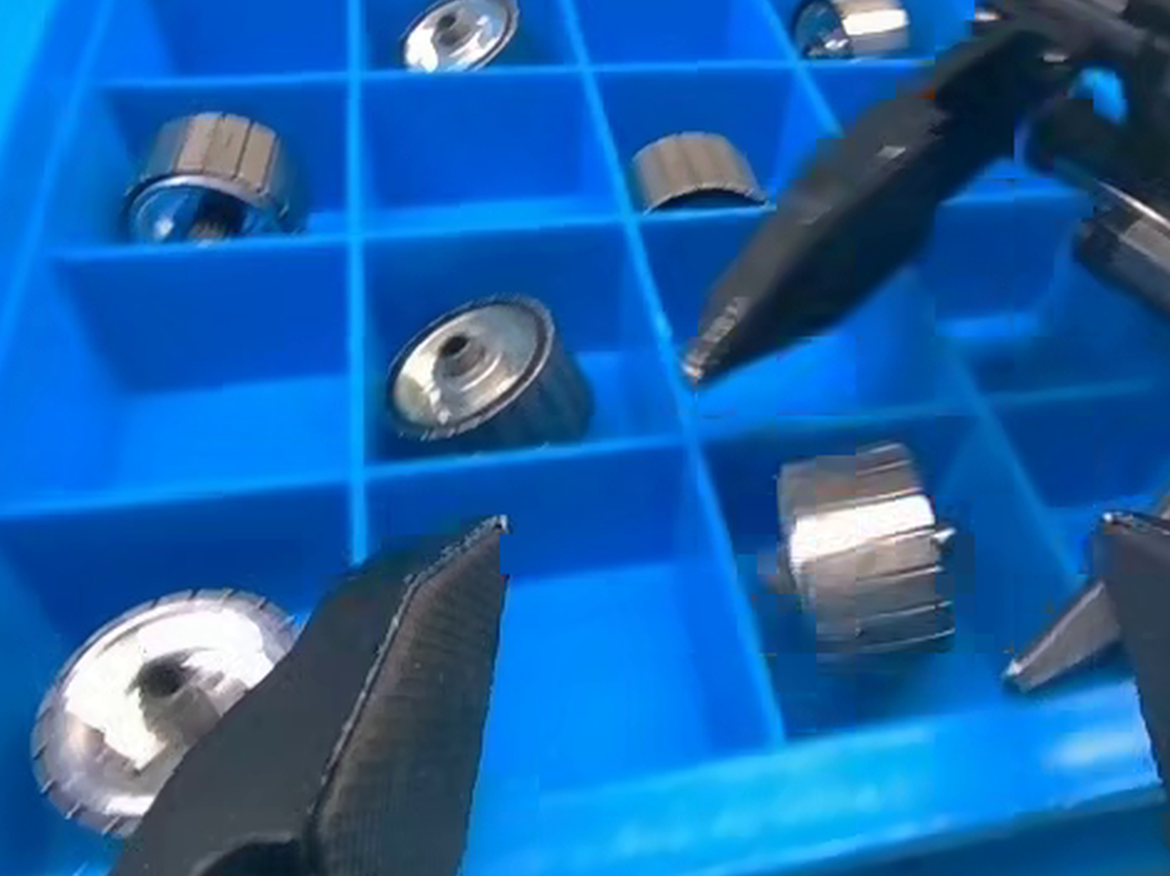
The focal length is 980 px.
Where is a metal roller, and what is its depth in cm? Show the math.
Location: (486, 379)
Opposite edges: (388, 386), (575, 364)
Span in pixels = √((575 − 388)² + (386 − 364)²) = 188 px
Actual span ≈ 3.5 cm
Distance from the camera = focal length × actual span ÷ span in pixels = 980 × 3.5 ÷ 188 = 18.2 cm
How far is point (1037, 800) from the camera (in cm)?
11.1
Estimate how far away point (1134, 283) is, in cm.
15.9
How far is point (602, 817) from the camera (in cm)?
10.0
